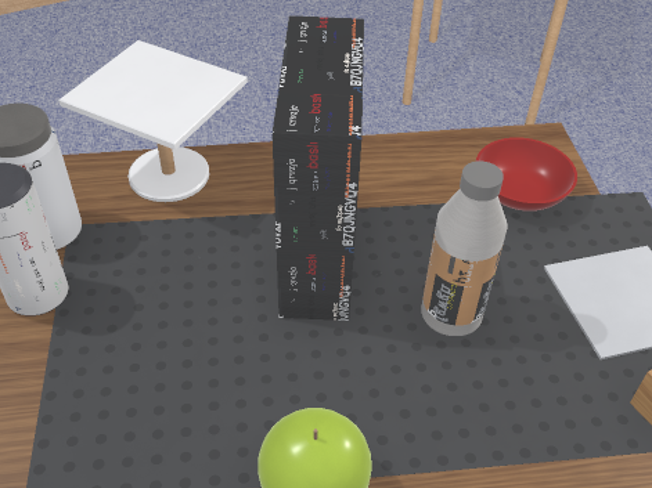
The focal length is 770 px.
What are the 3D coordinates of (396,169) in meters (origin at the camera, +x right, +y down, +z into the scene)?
(0.074, -0.078, 0.818)

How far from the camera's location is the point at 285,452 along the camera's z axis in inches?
20.03

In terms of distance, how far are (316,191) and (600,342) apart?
0.287 meters

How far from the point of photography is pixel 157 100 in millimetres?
710

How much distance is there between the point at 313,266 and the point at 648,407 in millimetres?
286

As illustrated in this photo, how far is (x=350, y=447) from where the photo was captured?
51.4 cm

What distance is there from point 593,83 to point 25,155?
2229 millimetres

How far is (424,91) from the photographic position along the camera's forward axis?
8.100ft

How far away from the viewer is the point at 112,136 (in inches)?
89.74

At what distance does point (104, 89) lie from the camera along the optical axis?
28.36 inches

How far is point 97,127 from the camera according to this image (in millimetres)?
2305

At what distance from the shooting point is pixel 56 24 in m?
2.700

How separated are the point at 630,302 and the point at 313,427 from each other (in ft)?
1.111

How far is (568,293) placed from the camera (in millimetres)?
697

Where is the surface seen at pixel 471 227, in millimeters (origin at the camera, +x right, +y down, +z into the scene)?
(109, -12, 580)

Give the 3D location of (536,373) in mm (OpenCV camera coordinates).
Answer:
(175, 108, 640)
